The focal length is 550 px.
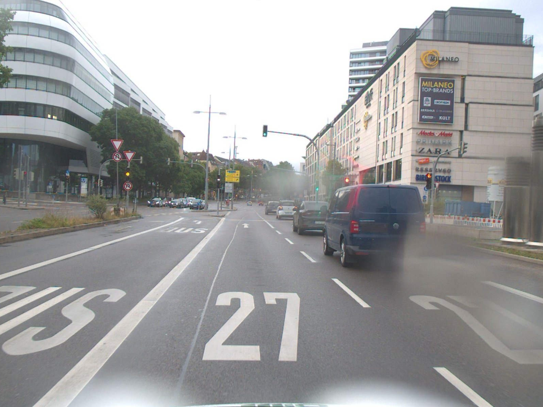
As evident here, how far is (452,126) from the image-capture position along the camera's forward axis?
224ft

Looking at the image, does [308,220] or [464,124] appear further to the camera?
[464,124]

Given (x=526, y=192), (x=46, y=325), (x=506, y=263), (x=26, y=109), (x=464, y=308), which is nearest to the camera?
(x=46, y=325)

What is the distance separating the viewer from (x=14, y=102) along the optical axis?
75.5 metres

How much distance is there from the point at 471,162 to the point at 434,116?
23.3 ft

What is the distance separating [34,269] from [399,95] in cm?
6900

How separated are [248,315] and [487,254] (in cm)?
1249

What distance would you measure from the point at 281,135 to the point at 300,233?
24.1m

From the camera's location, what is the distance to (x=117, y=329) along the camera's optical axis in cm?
656

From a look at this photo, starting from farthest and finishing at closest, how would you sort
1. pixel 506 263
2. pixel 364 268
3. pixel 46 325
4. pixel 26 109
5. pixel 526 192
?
pixel 26 109
pixel 526 192
pixel 506 263
pixel 364 268
pixel 46 325

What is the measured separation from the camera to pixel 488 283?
440 inches

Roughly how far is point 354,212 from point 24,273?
7.25m

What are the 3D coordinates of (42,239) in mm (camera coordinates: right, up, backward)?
(-8436, -1264, -19967)

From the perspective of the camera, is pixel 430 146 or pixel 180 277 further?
pixel 430 146

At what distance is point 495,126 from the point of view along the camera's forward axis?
68279mm

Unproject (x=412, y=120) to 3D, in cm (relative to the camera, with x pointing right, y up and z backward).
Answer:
(1735, 971, -6793)

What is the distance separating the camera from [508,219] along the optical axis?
1983cm

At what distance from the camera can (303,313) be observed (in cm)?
779

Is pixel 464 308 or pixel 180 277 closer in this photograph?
pixel 464 308

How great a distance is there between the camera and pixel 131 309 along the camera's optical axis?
775 cm

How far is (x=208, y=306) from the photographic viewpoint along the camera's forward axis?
797cm

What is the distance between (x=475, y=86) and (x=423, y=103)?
271 inches

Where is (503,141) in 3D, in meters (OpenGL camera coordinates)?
(28.68, 7.24, -68.57)
